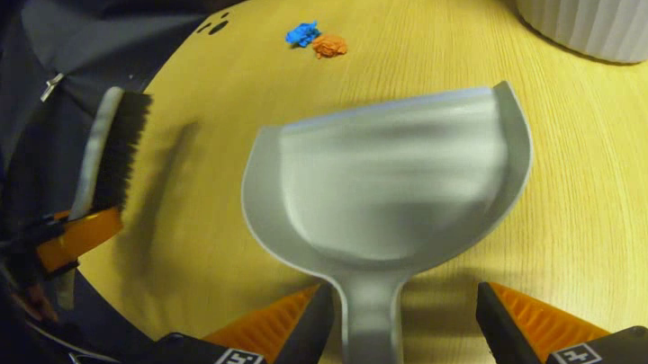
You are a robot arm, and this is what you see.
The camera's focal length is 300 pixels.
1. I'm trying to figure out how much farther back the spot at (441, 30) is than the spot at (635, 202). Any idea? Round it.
6 in behind.
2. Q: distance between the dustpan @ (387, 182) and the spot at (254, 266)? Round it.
5 in or so.
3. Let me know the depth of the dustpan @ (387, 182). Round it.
Estimated at 8 in.
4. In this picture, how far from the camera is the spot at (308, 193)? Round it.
Depth: 8 in.
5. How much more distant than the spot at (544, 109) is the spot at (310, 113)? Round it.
Something like 4 in.
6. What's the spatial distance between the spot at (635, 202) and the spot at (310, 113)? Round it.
approx 11 in
